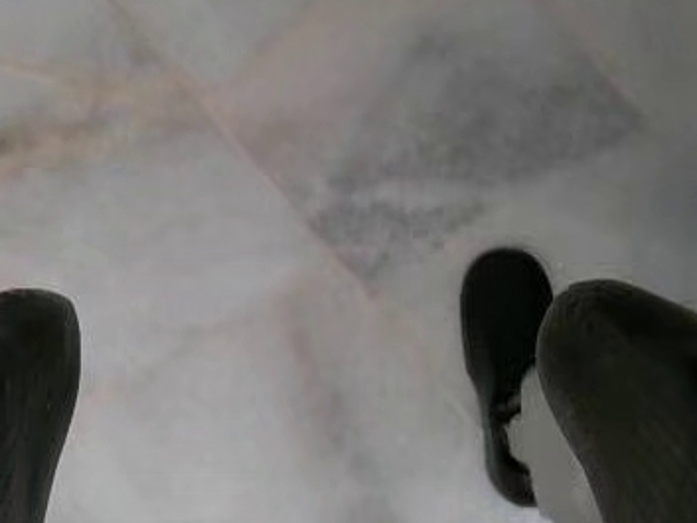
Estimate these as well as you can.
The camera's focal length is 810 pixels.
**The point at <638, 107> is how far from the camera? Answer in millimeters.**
659

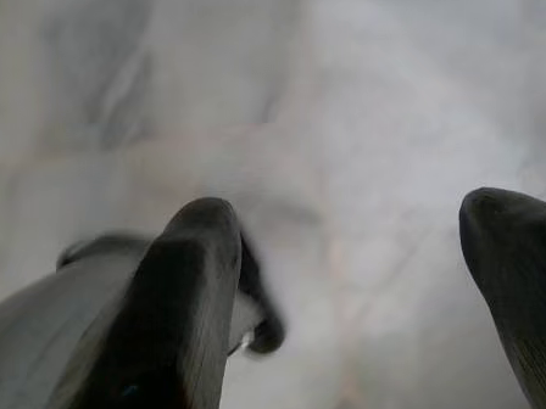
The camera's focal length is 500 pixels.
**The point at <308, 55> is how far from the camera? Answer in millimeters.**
631

